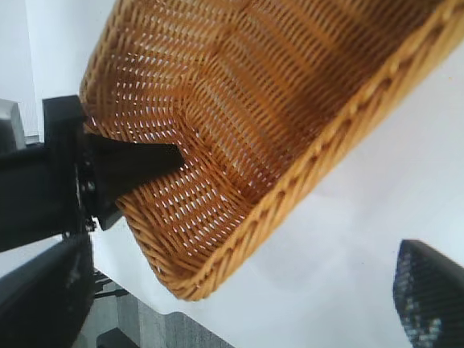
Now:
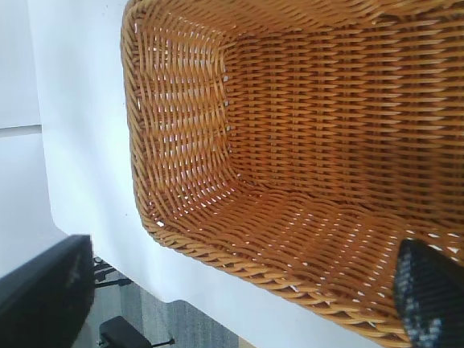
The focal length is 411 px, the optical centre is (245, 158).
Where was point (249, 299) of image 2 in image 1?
[244, 311]
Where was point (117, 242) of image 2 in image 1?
[112, 254]
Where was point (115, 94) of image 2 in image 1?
hidden
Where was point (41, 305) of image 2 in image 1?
on the gripper
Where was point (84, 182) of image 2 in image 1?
hidden
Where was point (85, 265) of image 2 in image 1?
on the gripper
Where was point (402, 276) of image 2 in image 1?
on the gripper
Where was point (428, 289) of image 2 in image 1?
on the gripper
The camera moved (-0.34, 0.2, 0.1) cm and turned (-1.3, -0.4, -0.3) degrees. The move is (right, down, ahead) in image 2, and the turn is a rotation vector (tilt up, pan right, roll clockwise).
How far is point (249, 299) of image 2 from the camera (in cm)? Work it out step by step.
In image 1: (244, 311)
Lens distortion: small
Corrected for the turn = (244, 311) rotated by (1.3, 0.4, 0.3) degrees = (246, 300)
Shift in x = 246 - 249 = -3 px, too small to triangulate
Depth ≈ 38.1 cm
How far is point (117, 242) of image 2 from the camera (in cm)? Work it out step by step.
In image 1: (112, 254)
Lens distortion: small
Corrected for the turn = (112, 254) rotated by (1.3, 0.4, 0.3) degrees = (115, 243)
Shift in x = 115 - 117 = -2 px, too small to triangulate
Depth ≈ 56.0 cm
